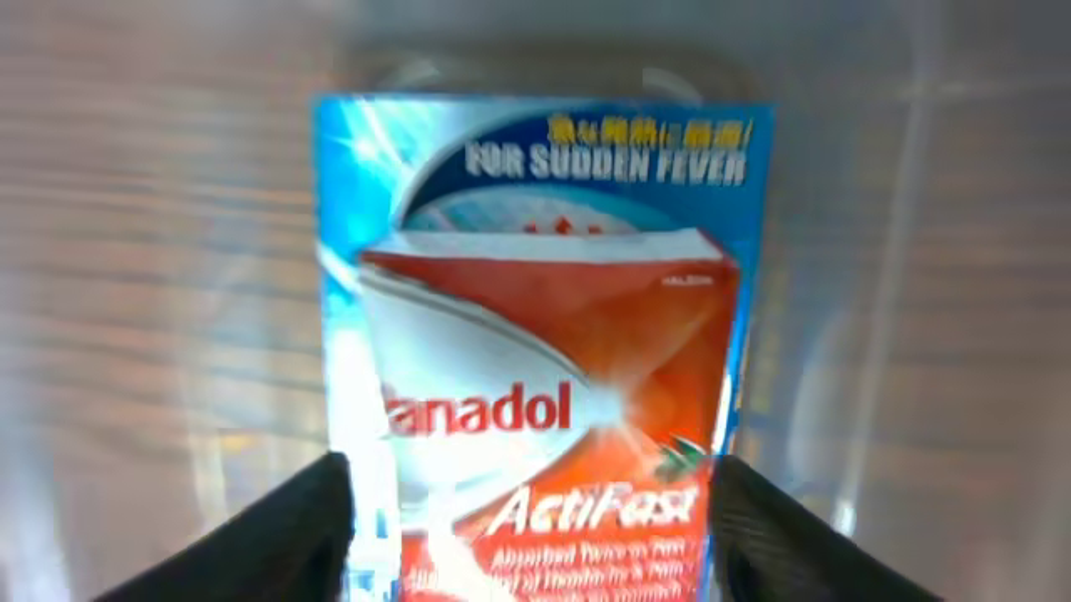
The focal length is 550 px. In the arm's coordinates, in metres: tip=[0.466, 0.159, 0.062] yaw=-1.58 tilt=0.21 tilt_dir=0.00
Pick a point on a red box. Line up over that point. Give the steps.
Red box: at (553, 385)
Where the gripper would land: (530, 456)
Offset right in the image: about 0.005 m
Offset up in the image: about 0.015 m
Image right, in the arm's axes = (cos(yaw), sin(yaw)) = (cos(-1.58), sin(-1.58)) = (-0.009, -1.000)
Image up, in the arm's axes = (-sin(yaw), cos(yaw)) = (1.000, -0.009)
Move = offset right * image right + offset up * image up = 0.005 * (-0.009, -1.000) + 0.015 * (1.000, -0.009) = (0.015, -0.005) m
Goal = tip + move = (0.466, 0.159) + (0.015, -0.005) = (0.481, 0.154) m
Length of the move = sqrt(0.015^2 + (-0.005)^2) = 0.016 m
Lined up before moving (within 0.02 m)? 0.016 < 0.02, so yes
